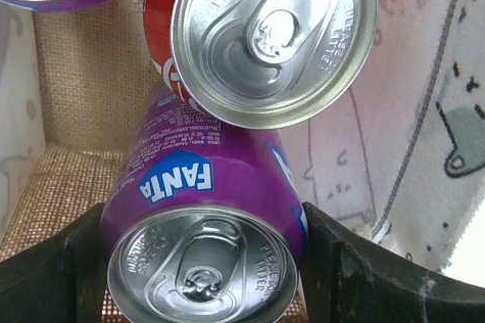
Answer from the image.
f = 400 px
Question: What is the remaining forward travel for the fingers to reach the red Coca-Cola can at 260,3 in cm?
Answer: about 1.1 cm

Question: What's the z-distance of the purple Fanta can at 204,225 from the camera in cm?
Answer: about 10.6 cm

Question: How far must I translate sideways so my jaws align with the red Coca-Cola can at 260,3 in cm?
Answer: right: 1.4 cm

